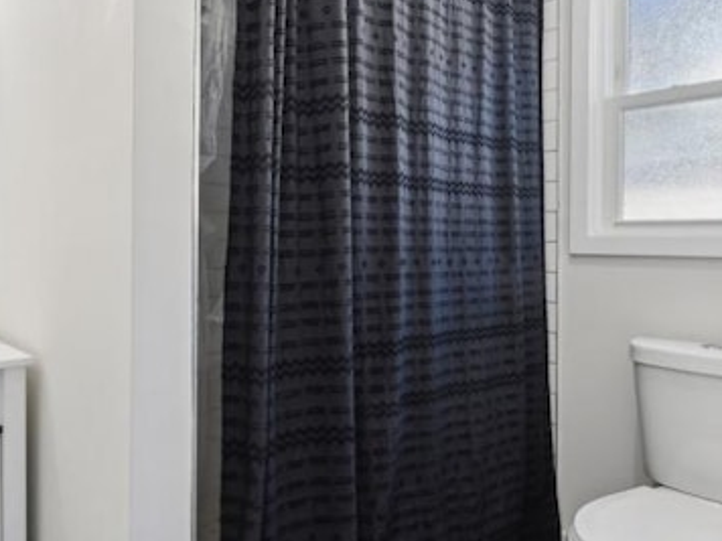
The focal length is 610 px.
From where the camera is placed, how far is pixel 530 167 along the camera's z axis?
2.16 meters

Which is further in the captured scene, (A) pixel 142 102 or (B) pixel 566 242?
(B) pixel 566 242

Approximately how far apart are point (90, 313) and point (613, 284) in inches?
66.1

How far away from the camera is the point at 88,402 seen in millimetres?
1149

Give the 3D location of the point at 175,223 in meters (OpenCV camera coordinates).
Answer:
(-0.33, -0.08, 1.05)

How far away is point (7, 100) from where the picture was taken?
151 centimetres

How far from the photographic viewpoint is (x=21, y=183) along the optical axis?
1.43 metres

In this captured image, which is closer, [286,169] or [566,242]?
[286,169]

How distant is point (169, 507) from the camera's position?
42.2 inches

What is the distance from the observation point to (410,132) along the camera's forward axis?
66.5 inches

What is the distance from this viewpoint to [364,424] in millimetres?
1550

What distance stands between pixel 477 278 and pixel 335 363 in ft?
2.19

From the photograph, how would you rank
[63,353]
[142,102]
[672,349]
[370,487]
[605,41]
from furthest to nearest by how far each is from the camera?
1. [605,41]
2. [672,349]
3. [370,487]
4. [63,353]
5. [142,102]

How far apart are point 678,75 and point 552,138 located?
43cm

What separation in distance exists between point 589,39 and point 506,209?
0.67 meters

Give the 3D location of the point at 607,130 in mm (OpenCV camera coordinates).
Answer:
(846, -489, 2166)

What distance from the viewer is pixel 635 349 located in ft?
6.25

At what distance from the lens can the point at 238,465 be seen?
4.27ft

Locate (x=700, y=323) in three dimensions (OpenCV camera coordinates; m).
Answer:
(1.01, 0.15, 1.93)

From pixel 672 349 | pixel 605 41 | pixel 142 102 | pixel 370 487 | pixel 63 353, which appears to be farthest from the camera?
pixel 605 41

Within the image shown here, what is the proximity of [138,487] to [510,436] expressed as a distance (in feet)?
4.35

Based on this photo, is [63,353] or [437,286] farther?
[437,286]

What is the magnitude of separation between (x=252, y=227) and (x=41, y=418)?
65cm
